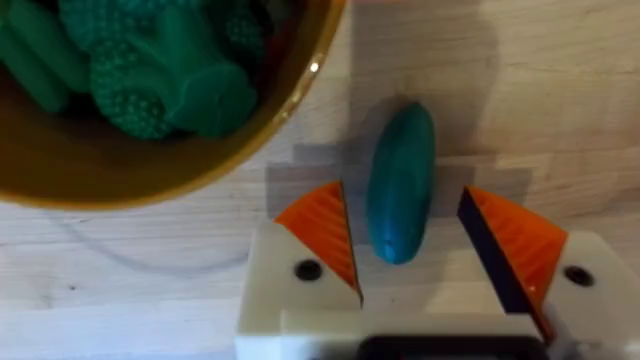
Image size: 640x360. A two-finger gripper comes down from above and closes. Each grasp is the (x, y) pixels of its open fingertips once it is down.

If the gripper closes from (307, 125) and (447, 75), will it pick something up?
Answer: No

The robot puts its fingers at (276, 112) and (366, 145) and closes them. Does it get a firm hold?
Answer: No

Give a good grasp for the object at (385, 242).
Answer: [[344, 181], [442, 181]]

